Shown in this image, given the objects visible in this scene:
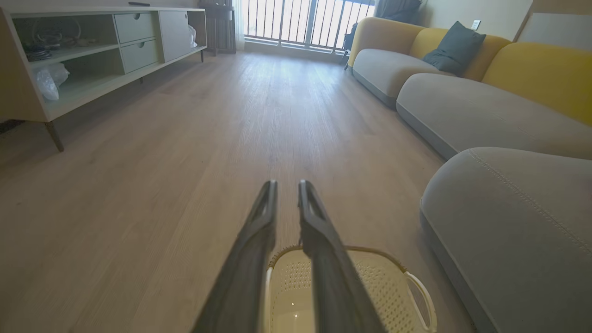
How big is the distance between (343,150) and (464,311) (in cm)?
76.0

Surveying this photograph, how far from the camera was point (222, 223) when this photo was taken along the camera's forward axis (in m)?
0.683

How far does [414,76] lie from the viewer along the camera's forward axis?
57.84 inches

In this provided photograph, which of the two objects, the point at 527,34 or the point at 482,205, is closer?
the point at 482,205

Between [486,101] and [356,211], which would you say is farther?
[486,101]

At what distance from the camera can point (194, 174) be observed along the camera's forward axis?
85.4 cm

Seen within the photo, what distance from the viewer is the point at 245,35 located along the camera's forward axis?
3144 mm

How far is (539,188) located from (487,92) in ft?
3.232

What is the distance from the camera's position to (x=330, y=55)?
10.600ft

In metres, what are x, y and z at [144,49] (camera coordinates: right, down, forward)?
(-0.869, -0.639, 1.279)

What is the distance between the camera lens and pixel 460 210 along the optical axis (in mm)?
542

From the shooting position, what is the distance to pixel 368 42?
2446mm

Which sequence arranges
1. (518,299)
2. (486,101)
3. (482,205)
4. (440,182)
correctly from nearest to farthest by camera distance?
(518,299) < (482,205) < (440,182) < (486,101)

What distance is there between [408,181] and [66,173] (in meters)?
1.334

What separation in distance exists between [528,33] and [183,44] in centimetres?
250.7

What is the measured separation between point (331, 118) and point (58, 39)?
1.373 m

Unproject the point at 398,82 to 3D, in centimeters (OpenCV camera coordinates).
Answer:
(76.3, -57.2, 165.3)

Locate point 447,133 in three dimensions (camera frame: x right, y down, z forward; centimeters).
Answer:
(77.0, -13.0, 112.9)

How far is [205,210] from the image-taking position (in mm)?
715

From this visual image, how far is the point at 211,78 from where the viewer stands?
73.64 inches

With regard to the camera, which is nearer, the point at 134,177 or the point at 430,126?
the point at 134,177

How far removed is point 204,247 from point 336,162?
25.73 inches

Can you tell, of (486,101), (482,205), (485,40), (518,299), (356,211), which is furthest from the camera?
(485,40)
